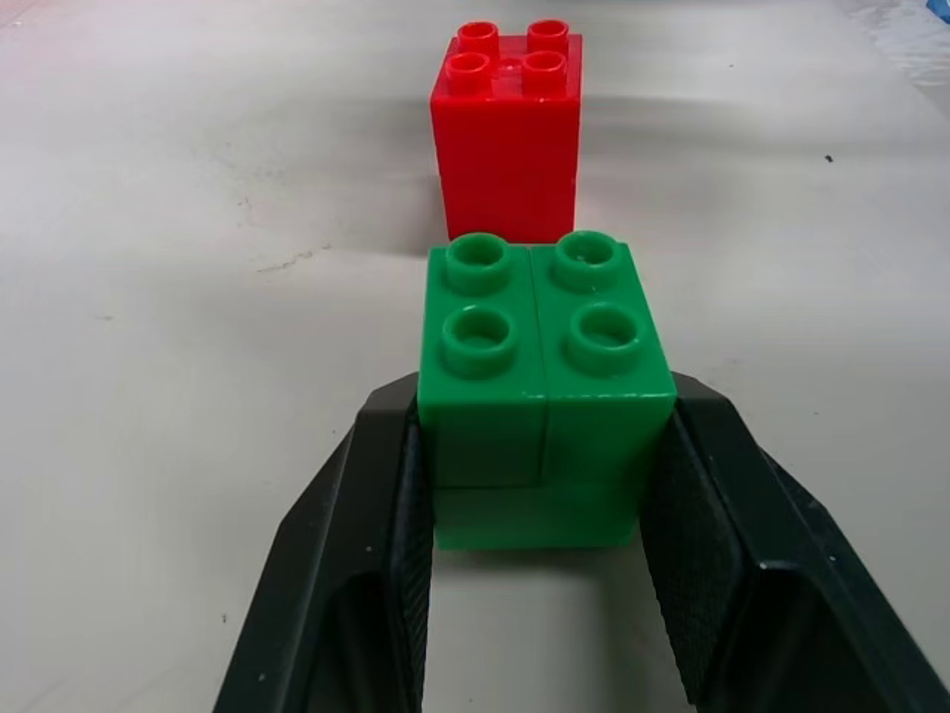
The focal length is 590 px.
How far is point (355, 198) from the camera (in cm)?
16.1
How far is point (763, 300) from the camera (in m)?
0.128
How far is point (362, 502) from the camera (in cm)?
6.4
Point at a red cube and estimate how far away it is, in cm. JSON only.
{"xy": [506, 95], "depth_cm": 12.0}
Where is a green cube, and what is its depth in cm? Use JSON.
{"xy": [483, 400], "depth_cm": 7.3}
